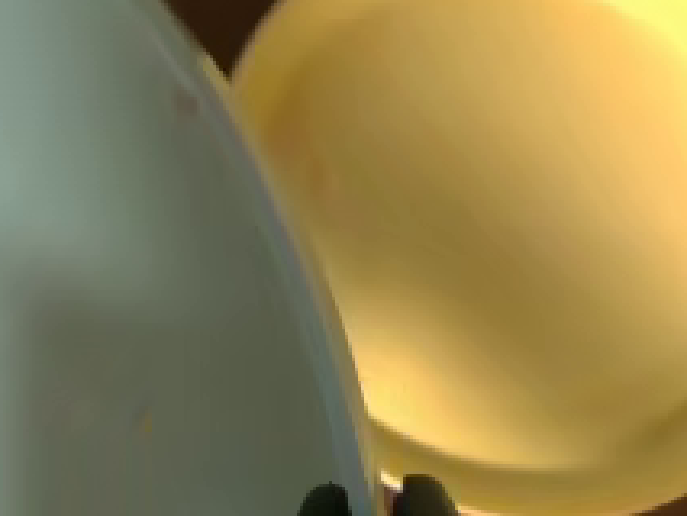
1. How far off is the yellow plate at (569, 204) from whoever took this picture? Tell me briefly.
Roughly 32.7cm from the viewpoint.
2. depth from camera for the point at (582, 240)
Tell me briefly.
Roughly 32.5cm from the viewpoint.
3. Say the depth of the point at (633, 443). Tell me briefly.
31.2cm from the camera.
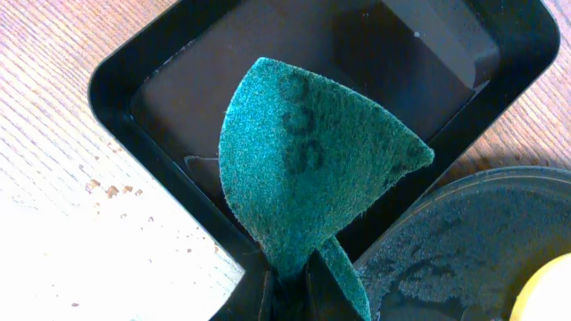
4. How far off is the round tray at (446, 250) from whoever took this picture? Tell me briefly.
Roughly 23.1cm from the viewpoint.
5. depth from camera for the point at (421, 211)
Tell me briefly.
Roughly 22.6cm from the viewpoint.
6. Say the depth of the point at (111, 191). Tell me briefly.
19.7cm from the camera.
